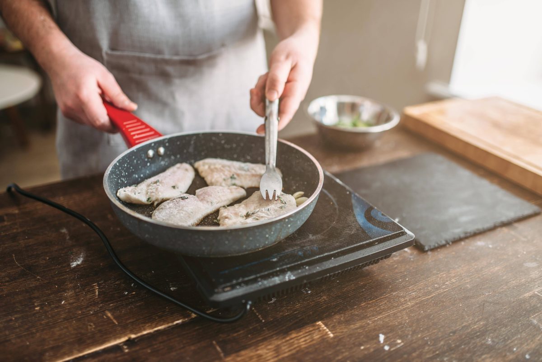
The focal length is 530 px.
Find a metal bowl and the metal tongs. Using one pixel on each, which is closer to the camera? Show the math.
Metal bowl: at (348, 113), depth: about 105.9 cm
Metal tongs: at (271, 139), depth: about 66.3 cm
Depths: 66.3 < 105.9
Closer to the camera: metal tongs
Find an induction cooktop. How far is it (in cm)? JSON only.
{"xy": [304, 252], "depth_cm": 59.2}
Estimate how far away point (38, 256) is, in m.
0.647
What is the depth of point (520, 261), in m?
0.663
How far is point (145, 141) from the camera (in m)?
0.717
